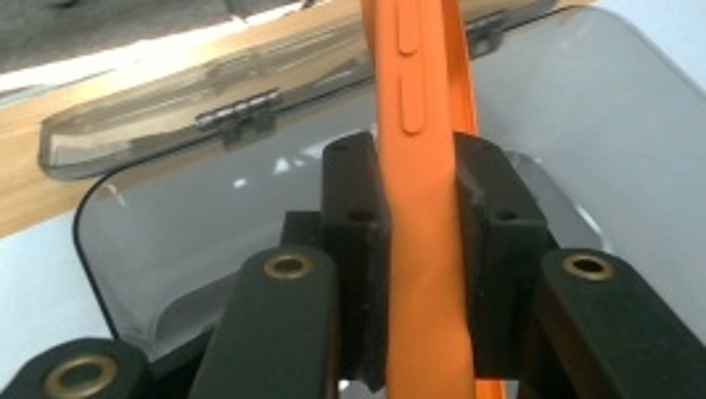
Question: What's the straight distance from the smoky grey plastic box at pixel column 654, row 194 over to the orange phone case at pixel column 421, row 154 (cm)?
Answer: 20.4 centimetres.

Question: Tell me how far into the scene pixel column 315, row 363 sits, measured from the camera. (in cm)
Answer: 6.1 centimetres.

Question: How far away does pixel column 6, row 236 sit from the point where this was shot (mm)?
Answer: 289 millimetres.

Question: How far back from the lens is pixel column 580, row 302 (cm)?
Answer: 7.0 centimetres.

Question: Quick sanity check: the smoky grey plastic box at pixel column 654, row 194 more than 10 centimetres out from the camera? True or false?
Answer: True.

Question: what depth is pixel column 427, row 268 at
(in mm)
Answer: 89 millimetres.

